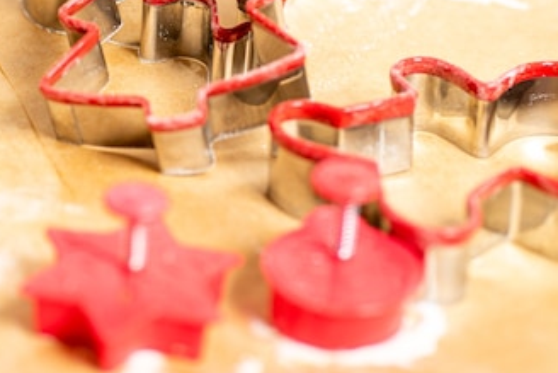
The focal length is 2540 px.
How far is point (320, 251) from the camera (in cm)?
57.7
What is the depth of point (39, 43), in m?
0.66
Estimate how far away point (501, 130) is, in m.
0.63
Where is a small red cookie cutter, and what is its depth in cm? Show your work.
Pixel: (130, 285)
Edges: (26, 293), (239, 261)
Size in pixels = √((239 − 26)² + (293 − 261)²) = 215 px
Physical size ≈ 4.8 cm
Depth = focal length × physical size ÷ size in pixels = 2540 × 4.8 ÷ 215 = 56.7 cm
